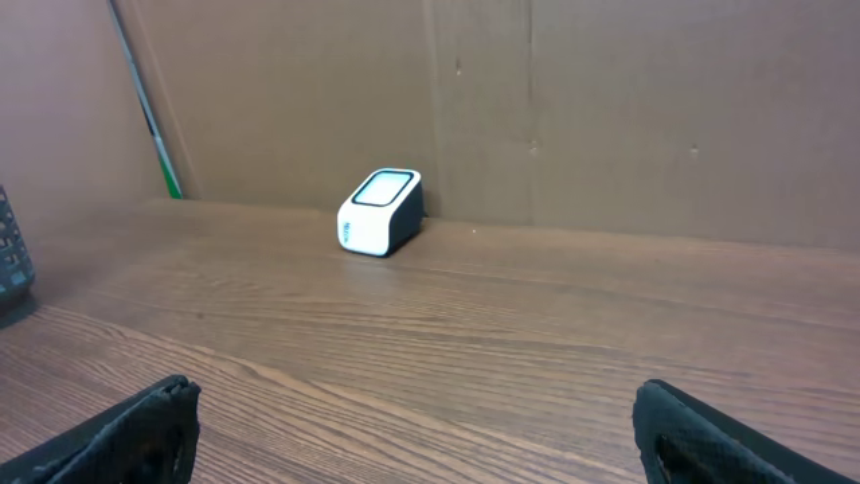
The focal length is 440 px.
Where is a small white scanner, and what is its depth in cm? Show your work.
Position in the image: (380, 213)
Opposite edges: (337, 213), (425, 213)
Span in the image = 425 - 337 = 88 px
True span ≈ 12.8 cm
Depth = focal length × true span / span in the image = 440 × 12.8 / 88 = 64.0 cm
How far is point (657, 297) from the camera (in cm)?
44.5
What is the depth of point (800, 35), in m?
0.44
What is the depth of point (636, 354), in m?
0.38
